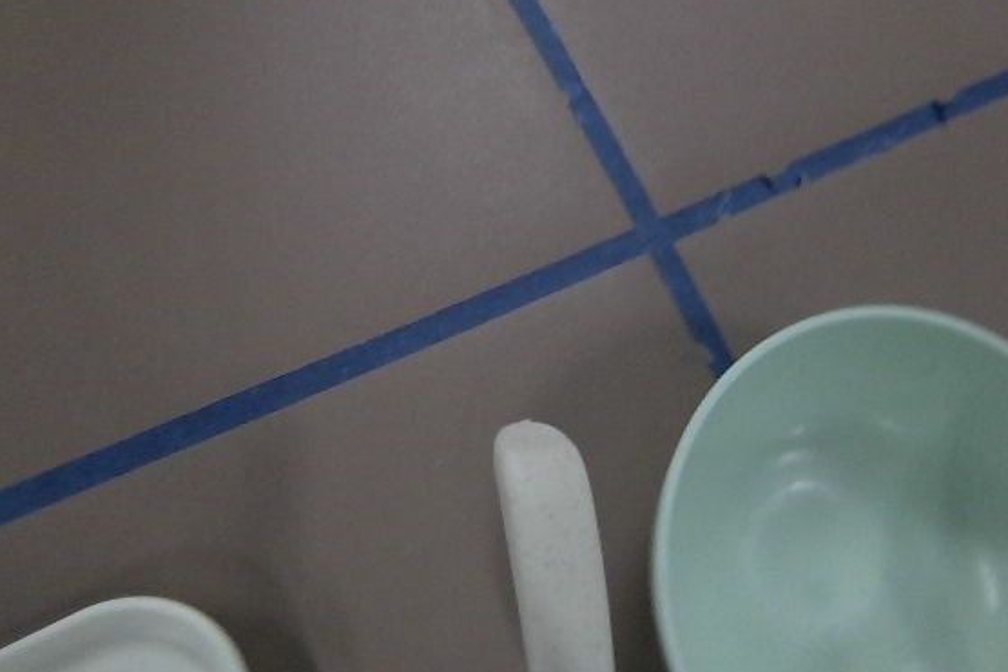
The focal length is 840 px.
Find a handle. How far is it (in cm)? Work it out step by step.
Position in the image: (559, 575)
Endpoints: (515, 597), (607, 582)
Span in pixels = √((607 - 515)² + (597 - 582)²) = 93 px
Physical span ≈ 1.4 cm
Depth = focal length × physical span / span in pixels = 840 × 1.4 / 93 = 12.6 cm
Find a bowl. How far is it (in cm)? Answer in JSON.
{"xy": [882, 538], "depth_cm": 28.0}
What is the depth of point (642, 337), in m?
0.302
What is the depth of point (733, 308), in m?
0.312
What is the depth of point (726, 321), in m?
0.310
